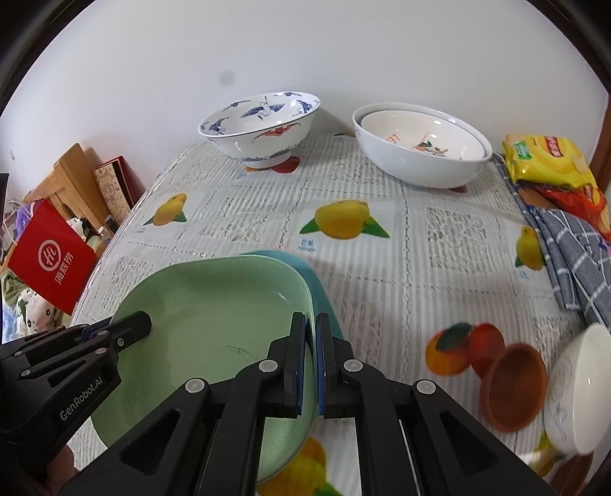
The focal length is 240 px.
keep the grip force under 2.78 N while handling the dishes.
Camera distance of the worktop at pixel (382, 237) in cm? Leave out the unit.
22.5

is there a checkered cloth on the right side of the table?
yes, there's a blue and white checkered cloth over on the right.

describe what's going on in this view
a black gripper is reaching over a table covered with a pale, fruit-patterned cloth, with its jaws at a dish. more dishes and some packets sit around the table, and there's a plain wall behind it. some clutter and a wooden piece of furniture show at the left.

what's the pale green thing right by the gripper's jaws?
a green plate or shallow dish

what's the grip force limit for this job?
the grip force has to stay under 2.78 N.

